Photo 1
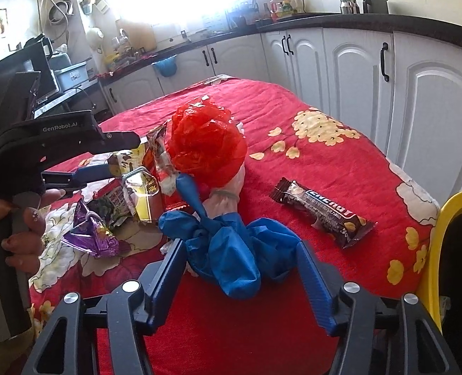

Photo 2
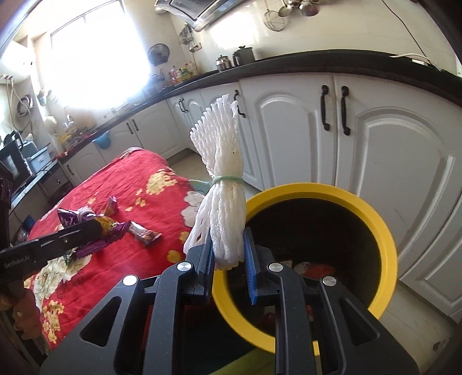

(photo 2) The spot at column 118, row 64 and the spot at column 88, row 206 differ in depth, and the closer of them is the spot at column 88, row 206.
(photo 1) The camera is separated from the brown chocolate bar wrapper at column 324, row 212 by 0.139 metres.
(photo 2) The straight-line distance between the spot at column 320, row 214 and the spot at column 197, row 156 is 1.563 metres.
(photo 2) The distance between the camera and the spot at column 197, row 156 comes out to 1.732 metres.
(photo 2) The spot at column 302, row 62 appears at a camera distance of 0.329 metres.
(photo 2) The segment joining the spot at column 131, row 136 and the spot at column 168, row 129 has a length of 0.385 metres.
